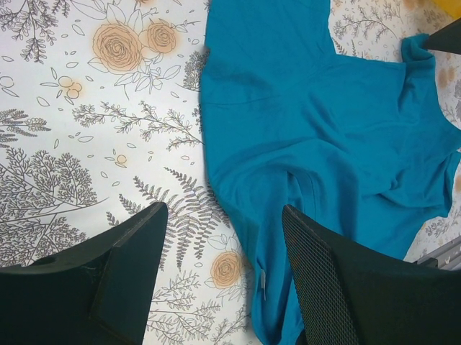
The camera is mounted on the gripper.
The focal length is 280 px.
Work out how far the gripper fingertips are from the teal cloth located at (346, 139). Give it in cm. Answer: about 30.2 centimetres
